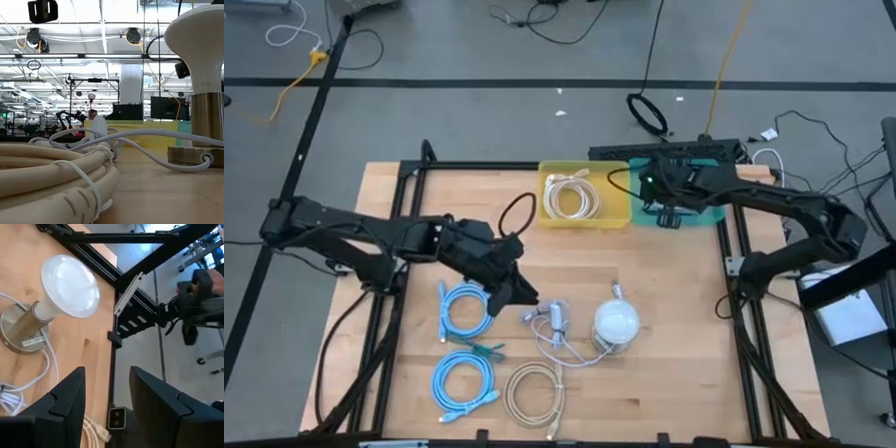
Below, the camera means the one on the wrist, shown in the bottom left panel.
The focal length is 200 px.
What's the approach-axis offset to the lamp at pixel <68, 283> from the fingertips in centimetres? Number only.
17.0

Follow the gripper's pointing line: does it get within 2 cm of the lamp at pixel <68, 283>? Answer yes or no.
no

